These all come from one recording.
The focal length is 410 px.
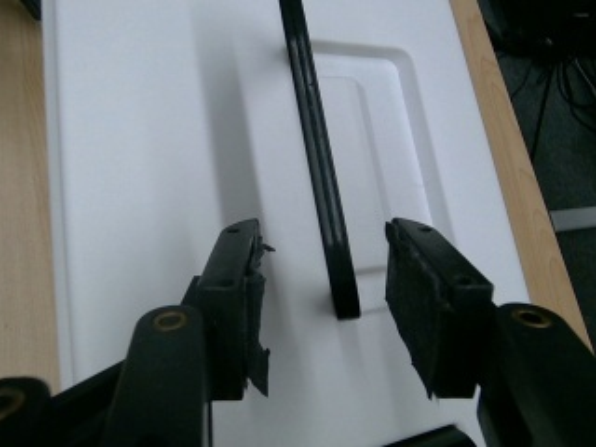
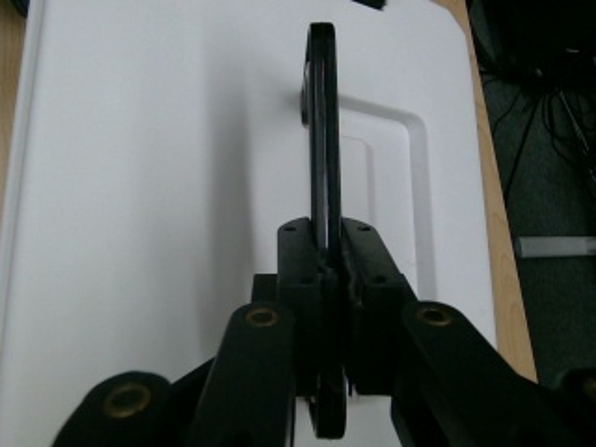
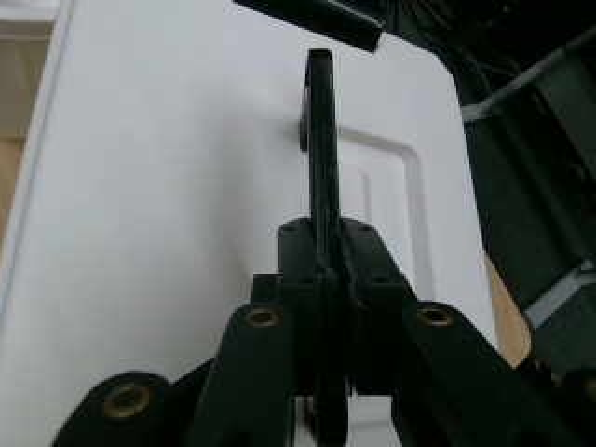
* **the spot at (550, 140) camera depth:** 6.3 ft
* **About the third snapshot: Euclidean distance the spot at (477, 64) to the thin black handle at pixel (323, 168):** 6.6 ft
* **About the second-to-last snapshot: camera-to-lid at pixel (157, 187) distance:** 0.6 ft
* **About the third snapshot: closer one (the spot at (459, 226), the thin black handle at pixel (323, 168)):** The thin black handle at pixel (323, 168)
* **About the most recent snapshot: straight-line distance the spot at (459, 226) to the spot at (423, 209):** 0.1 ft
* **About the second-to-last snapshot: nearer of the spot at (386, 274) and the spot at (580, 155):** The spot at (386, 274)
